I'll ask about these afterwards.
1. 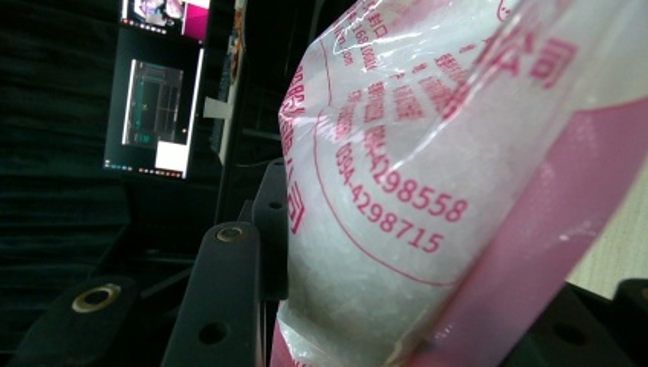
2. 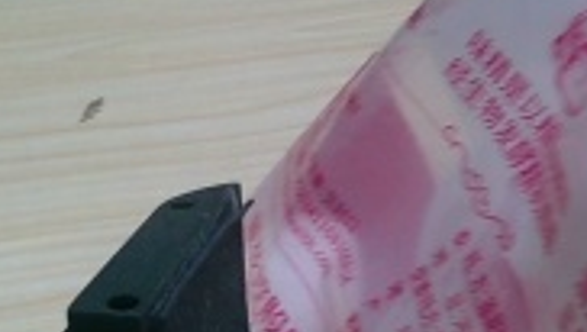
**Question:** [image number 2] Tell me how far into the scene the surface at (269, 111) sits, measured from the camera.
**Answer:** 0.9 feet from the camera.

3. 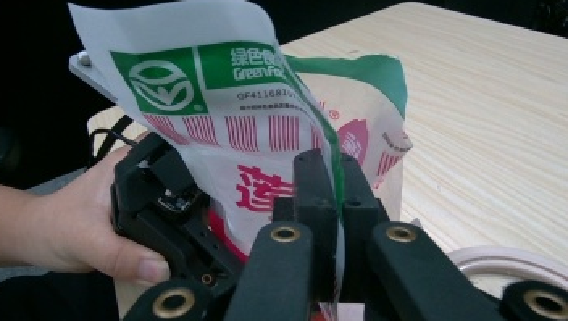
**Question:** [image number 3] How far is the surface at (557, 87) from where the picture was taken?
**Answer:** I'd estimate 1.2 feet.

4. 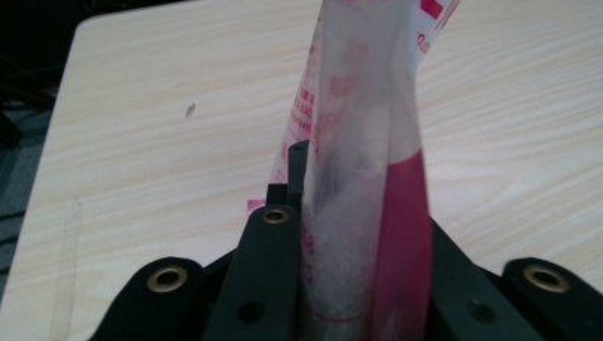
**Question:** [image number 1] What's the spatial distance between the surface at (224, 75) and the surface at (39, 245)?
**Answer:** I get 4.3 feet.

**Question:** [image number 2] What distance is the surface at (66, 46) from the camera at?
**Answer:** Depth: 1.0 feet.

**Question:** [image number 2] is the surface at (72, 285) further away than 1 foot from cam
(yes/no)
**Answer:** no

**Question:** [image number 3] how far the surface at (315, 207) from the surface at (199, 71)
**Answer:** Estimated: 0.2 feet.

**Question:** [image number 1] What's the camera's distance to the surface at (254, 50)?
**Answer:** About 3.4 feet.

